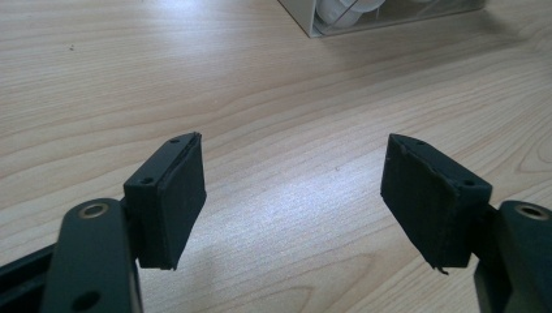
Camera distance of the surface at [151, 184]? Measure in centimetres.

7.0 centimetres

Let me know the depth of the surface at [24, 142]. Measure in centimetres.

15.6 centimetres

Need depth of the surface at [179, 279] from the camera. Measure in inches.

5.2 inches

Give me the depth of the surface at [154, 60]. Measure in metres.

0.206 metres

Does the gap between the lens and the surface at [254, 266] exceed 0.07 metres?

yes

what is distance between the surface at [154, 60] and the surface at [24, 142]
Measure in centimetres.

9.5 centimetres

